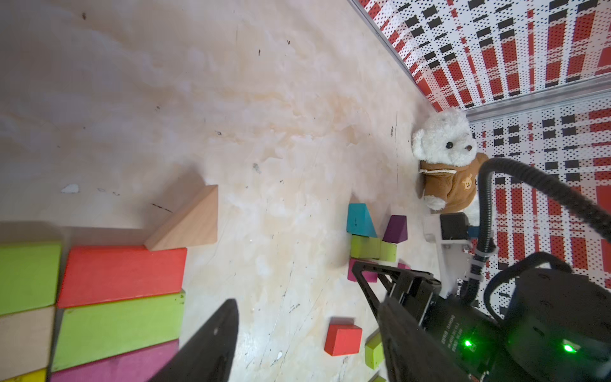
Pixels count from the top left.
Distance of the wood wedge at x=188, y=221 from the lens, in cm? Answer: 14.6 centimetres
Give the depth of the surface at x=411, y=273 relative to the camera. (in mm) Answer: 238 millimetres
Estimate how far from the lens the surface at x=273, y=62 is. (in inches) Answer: 9.2 inches
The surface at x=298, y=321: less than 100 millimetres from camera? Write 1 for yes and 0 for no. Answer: 0
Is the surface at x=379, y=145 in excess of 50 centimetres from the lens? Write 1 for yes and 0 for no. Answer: 0
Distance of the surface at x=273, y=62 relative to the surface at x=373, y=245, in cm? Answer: 27.2 centimetres
